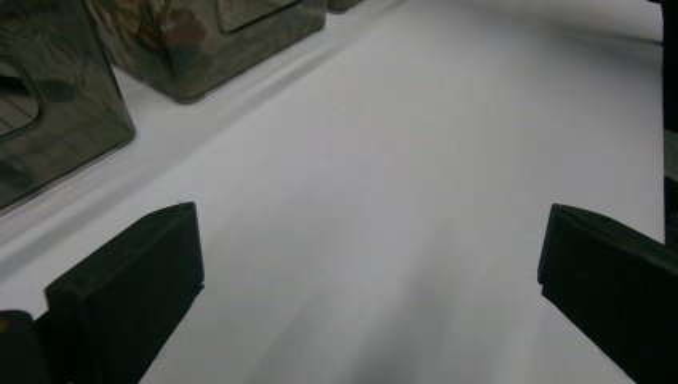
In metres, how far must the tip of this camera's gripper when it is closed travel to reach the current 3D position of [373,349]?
0.056

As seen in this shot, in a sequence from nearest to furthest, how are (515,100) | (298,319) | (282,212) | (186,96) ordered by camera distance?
(298,319) < (282,212) < (186,96) < (515,100)

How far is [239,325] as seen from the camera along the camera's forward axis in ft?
0.436

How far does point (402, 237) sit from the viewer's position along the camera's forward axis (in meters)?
0.167

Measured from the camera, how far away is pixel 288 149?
198mm

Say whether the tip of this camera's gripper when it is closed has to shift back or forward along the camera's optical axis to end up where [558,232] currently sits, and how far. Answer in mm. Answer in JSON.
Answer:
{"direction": "back", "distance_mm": 36}

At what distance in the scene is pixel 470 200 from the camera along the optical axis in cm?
18.7

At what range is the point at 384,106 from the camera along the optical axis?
234mm

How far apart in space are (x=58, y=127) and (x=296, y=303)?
13.1cm

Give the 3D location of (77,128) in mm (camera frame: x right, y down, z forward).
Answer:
(-122, -30, 161)

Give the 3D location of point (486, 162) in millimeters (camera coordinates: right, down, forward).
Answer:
(89, -18, 209)

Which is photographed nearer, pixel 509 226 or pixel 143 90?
pixel 509 226

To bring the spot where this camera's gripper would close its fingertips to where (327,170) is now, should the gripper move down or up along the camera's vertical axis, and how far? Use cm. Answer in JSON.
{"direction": "up", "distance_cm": 1.9}

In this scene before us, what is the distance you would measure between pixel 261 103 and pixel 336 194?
0.087 meters

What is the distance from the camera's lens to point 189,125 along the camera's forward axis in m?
0.201

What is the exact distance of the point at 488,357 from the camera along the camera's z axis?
0.134m

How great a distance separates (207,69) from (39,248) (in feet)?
0.413

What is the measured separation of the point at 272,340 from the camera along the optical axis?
0.131 m

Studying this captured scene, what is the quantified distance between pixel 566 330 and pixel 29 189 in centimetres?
24.4

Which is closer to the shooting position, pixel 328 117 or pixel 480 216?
pixel 480 216

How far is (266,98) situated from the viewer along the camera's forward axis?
0.226 metres

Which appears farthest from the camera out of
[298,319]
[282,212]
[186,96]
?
[186,96]

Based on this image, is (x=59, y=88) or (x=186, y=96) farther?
(x=186, y=96)

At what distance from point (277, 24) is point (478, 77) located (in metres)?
0.158

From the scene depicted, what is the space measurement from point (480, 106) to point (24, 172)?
26.2cm

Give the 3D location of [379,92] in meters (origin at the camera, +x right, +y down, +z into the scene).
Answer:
(0.029, -0.071, 0.244)

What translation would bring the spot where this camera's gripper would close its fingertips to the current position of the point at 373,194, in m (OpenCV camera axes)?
(0.008, -0.006, 0.070)
